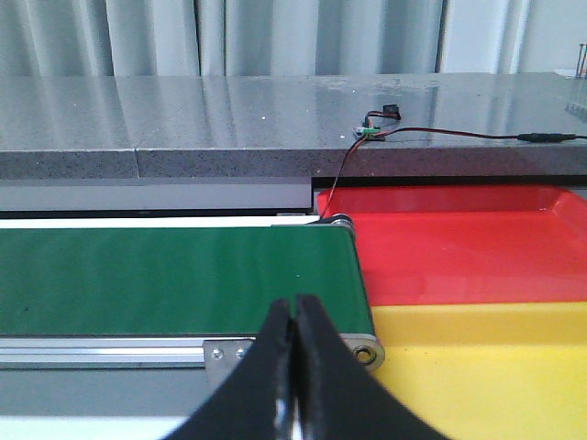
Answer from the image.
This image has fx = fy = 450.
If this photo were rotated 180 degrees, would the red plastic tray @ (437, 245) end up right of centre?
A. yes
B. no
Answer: B
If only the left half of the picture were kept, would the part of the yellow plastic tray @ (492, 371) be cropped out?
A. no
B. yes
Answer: B
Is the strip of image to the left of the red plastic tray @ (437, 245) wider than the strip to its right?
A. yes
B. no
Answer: A
